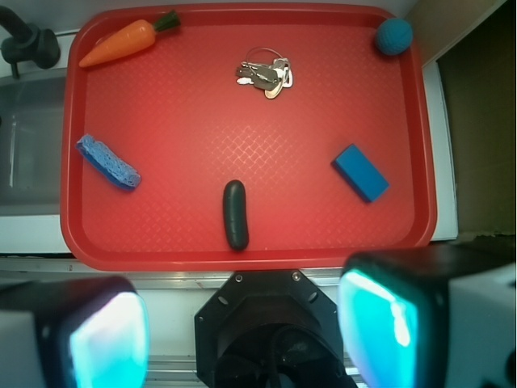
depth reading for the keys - 302 millimetres
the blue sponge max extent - 74 millimetres
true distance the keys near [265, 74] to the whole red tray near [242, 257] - 206 millimetres
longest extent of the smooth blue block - 63 millimetres
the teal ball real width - 42 millimetres
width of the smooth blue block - 34 millimetres
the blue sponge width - 23 millimetres
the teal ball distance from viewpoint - 287 millimetres
